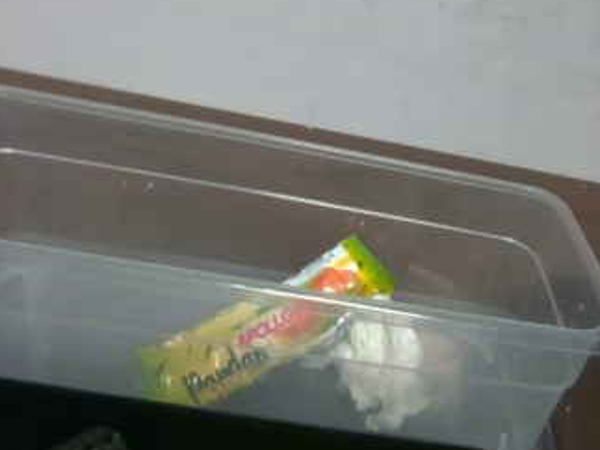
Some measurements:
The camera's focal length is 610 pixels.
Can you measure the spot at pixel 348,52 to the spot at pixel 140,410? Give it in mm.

410 millimeters.

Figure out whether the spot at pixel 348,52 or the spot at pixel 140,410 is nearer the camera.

The spot at pixel 140,410.

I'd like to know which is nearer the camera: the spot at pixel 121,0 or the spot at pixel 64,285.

The spot at pixel 64,285.

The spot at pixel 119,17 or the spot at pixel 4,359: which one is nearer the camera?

The spot at pixel 4,359.

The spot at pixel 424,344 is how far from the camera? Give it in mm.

226 millimeters.

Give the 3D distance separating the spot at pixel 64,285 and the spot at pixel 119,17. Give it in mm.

421 millimeters.

